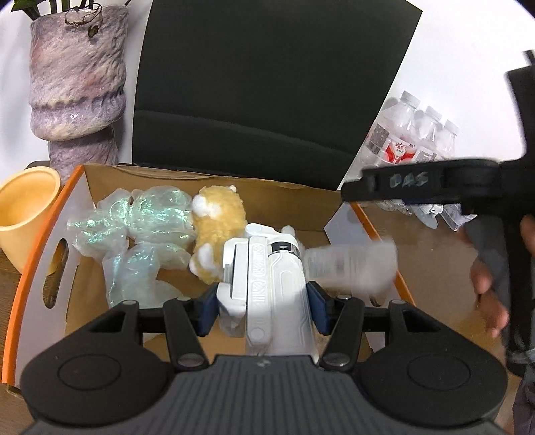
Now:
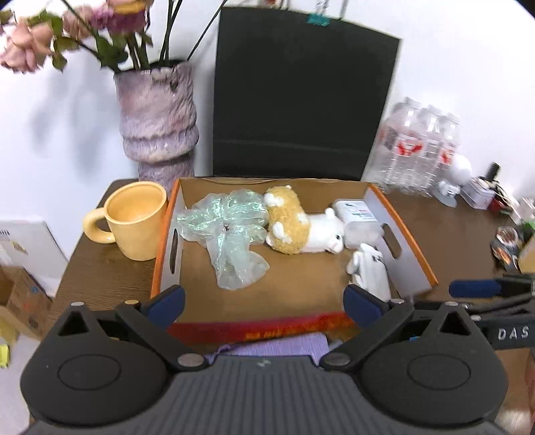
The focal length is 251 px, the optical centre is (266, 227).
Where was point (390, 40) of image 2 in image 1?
[408, 8]
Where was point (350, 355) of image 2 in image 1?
on the gripper
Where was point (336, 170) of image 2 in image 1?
[304, 171]
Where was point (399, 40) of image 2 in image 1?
[420, 11]
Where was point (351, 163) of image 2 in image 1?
[329, 164]
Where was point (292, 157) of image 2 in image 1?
[244, 146]
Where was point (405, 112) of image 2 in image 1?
[401, 110]
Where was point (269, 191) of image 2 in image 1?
[201, 193]
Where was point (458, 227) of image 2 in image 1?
[441, 253]
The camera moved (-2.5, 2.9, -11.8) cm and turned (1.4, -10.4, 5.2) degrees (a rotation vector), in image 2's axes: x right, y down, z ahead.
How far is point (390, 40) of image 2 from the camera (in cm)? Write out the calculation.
In image 1: (408, 8)
Lens distortion: too large to triangulate
Depth by eye ≈ 24.2 cm
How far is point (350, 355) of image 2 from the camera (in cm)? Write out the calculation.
In image 1: it moves with the camera, so can't triangulate
Depth by eye ≈ 6.1 cm
